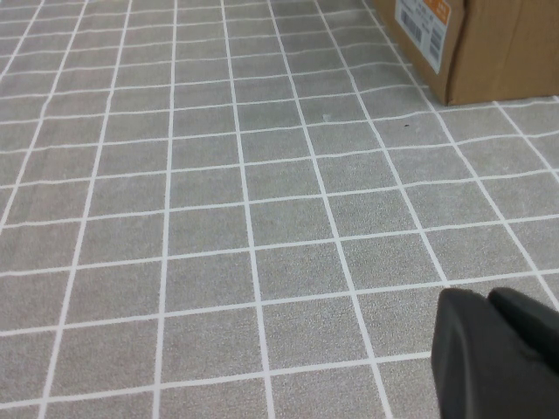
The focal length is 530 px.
| greater camera distance (the printed label @ x=420, y=26, the spot at x=125, y=353) | the printed label @ x=420, y=26 |
| proximity winner the spot at x=289, y=56 vs the spot at x=329, y=134 | the spot at x=329, y=134 |
| the printed label @ x=420, y=26 to the spot at x=289, y=56 straight line | 112 millimetres |
| depth reading for the spot at x=295, y=264 | 283 millimetres |
| front-most of the spot at x=426, y=193, the spot at x=514, y=360 | the spot at x=514, y=360 |
| point-to-point distance the spot at x=514, y=360–the spot at x=125, y=353 | 200 millimetres |
| the spot at x=154, y=169 camera distance | 348 millimetres |
